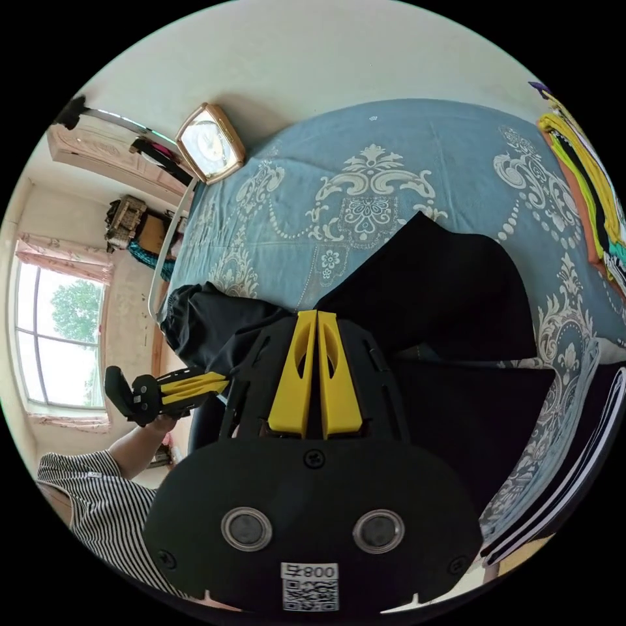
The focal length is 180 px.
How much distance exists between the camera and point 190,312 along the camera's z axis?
614 millimetres

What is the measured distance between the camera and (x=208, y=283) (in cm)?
57.0

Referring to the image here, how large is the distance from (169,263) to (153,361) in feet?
7.013

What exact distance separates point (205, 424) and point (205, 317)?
1.262ft

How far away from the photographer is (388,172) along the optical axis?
0.345 meters

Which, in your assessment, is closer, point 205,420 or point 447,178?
point 447,178

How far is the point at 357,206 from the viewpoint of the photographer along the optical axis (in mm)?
383

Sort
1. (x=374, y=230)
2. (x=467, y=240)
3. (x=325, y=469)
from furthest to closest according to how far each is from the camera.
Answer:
(x=374, y=230)
(x=467, y=240)
(x=325, y=469)

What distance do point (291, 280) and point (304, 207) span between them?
222 millimetres

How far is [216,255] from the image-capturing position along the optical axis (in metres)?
0.685

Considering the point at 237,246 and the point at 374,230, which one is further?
the point at 237,246

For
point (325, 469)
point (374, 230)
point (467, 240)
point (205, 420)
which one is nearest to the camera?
point (325, 469)

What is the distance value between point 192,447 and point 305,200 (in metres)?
0.886

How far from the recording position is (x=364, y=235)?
365 millimetres

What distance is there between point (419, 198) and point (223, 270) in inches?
26.09

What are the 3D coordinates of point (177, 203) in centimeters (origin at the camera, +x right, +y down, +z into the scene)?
(-178.1, -148.3, 166.4)

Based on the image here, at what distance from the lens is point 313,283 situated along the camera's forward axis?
417 millimetres

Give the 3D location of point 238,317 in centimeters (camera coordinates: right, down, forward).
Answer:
(-22.8, -0.4, 51.1)

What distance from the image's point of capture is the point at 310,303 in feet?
1.359

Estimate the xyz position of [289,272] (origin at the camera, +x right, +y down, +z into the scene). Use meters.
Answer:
(-0.071, -0.119, 0.460)

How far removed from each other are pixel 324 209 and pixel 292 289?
0.744ft

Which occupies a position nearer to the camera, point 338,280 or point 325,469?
point 325,469

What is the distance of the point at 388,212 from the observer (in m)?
0.343
